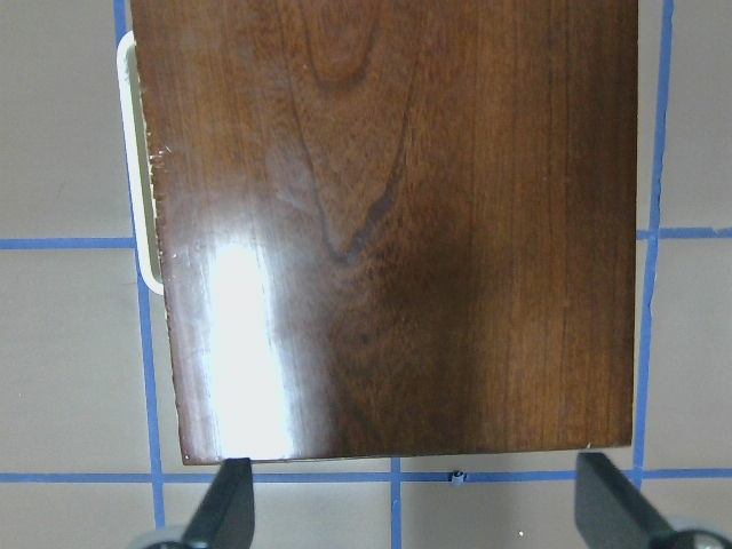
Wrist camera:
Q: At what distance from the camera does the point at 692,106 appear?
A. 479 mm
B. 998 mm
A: A
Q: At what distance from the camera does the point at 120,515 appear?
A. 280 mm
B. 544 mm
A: B
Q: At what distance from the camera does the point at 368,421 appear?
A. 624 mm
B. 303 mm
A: B
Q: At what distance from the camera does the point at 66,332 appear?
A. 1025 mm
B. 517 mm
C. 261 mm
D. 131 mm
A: B
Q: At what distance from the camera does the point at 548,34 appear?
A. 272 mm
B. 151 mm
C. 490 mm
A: A
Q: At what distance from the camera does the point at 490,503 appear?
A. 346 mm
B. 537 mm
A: B
